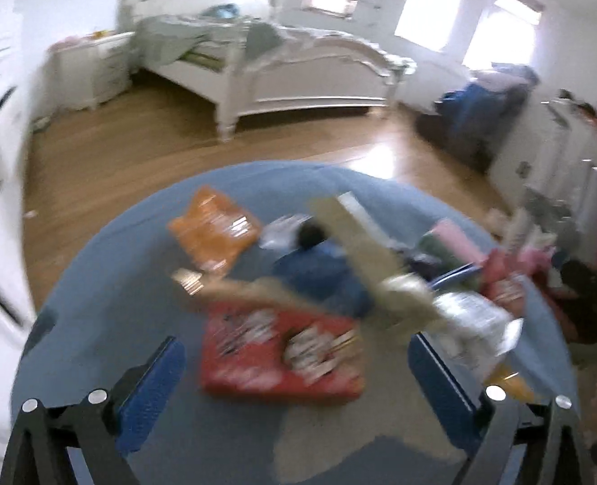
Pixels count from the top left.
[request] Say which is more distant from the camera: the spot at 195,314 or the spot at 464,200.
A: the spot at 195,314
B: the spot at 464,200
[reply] B
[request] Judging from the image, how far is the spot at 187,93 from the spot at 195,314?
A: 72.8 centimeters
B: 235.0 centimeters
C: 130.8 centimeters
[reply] B
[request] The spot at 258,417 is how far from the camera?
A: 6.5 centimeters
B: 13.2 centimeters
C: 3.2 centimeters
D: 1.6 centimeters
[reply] B
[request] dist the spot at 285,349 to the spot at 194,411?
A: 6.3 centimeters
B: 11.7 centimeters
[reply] A
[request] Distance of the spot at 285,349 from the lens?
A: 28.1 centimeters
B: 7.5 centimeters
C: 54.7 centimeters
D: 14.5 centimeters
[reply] D
